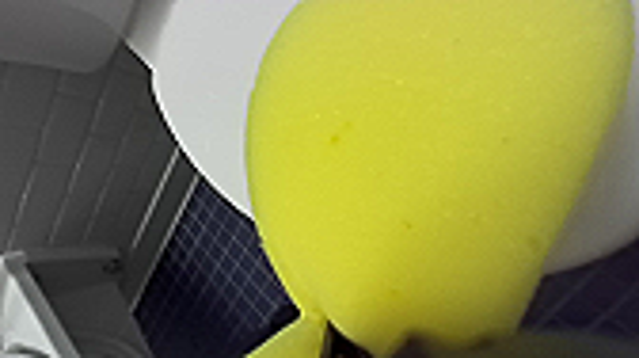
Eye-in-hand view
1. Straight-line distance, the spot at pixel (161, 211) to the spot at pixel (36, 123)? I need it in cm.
42.9
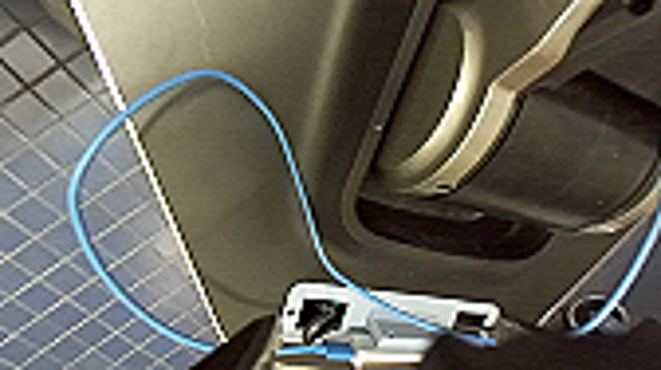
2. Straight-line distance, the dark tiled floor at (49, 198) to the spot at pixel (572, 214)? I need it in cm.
64.8
